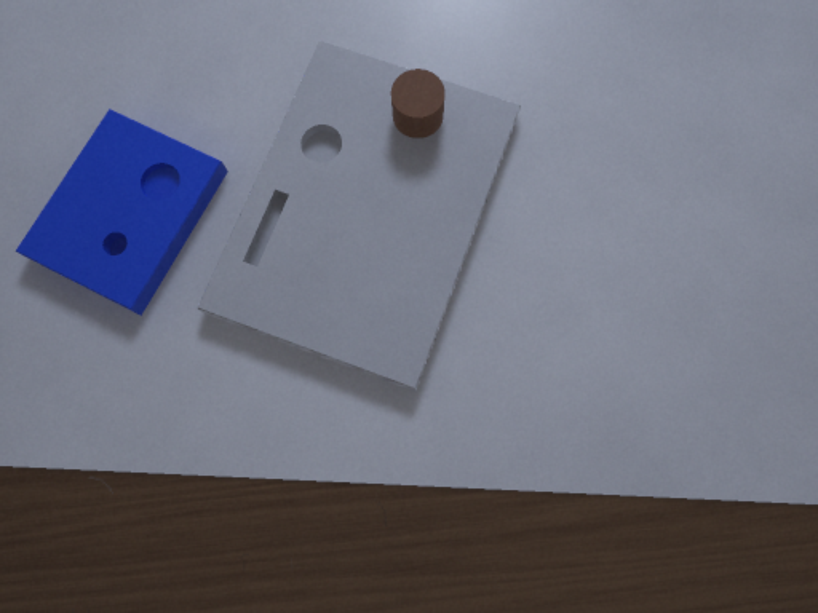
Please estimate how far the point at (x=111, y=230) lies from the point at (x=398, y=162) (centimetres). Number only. 11.2
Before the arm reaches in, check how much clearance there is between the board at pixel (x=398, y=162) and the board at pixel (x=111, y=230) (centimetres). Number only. 1.5
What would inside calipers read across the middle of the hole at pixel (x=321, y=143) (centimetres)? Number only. 1.6
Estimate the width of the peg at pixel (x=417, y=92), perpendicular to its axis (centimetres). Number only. 2.0
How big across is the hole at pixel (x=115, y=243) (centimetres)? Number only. 0.9
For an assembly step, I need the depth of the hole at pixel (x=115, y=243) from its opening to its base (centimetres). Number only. 0.6
